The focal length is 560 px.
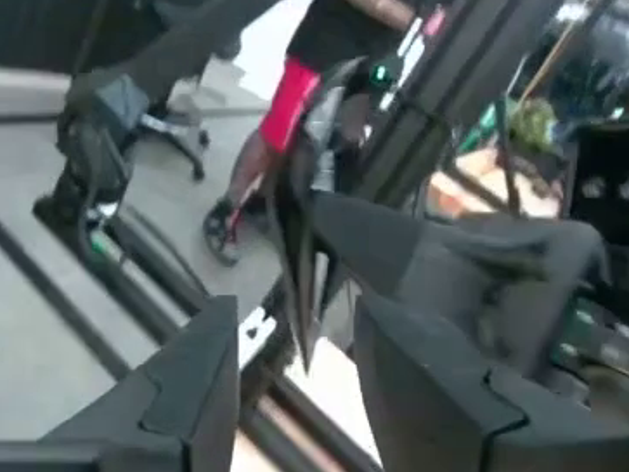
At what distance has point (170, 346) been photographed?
0.268ft

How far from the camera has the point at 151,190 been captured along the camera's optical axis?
2290 mm

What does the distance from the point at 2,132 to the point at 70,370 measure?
3.854 ft

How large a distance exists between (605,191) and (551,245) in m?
0.054

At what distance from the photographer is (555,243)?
17.4 centimetres

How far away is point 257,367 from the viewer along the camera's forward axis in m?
0.446

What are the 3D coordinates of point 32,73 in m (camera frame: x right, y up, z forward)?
(-1.310, 0.752, 2.486)

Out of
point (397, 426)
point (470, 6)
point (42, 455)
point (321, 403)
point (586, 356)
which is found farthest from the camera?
point (321, 403)

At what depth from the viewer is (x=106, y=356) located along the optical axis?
151.2 cm

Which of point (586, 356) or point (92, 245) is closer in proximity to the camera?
point (586, 356)

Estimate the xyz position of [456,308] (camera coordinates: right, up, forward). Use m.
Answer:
(0.043, -0.022, 0.179)

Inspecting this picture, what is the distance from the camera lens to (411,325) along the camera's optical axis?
9.5cm

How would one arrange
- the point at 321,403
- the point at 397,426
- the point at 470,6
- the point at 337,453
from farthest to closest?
the point at 321,403 → the point at 337,453 → the point at 470,6 → the point at 397,426

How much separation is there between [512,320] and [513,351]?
0.010m

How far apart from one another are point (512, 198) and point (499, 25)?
4.136 feet

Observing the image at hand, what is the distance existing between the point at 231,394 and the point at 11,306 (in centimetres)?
160.8

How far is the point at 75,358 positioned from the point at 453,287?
57.99 inches

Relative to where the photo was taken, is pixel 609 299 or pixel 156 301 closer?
pixel 609 299

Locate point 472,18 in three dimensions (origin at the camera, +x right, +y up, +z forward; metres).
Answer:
(0.093, 0.129, 0.345)

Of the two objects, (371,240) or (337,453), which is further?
(337,453)

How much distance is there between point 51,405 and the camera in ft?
4.295

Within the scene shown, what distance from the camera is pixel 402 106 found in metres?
0.364

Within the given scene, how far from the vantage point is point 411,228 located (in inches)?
6.97
